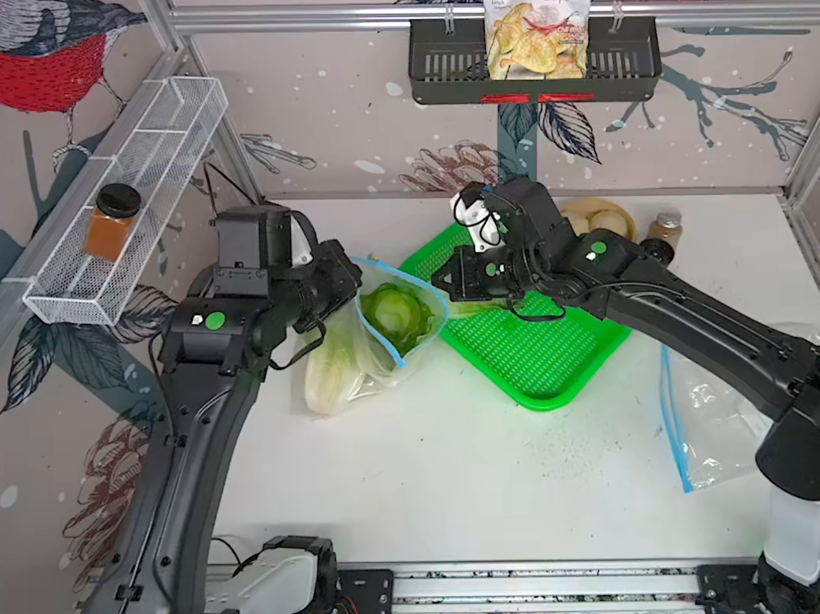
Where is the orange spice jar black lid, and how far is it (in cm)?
(112, 219), 66.5 cm
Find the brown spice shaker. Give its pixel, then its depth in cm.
(668, 226), 104.4 cm
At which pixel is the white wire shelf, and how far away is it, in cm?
(151, 147), 87.2 cm
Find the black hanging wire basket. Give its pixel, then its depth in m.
(447, 58), 0.966 m
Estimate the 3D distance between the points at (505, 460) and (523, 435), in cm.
4.9
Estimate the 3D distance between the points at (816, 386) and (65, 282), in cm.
84.1
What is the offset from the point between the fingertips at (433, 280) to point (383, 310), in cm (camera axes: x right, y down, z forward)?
-7.8, 4.7, 6.1
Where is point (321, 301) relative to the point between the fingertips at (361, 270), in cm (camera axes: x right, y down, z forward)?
-1.4, 2.7, -12.1
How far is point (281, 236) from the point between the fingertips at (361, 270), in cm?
19.9
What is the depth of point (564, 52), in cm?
88.3
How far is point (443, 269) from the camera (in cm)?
73.7
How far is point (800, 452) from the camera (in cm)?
46.8
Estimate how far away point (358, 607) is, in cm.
73.7
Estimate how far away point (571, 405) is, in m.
0.831
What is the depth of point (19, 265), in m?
0.653
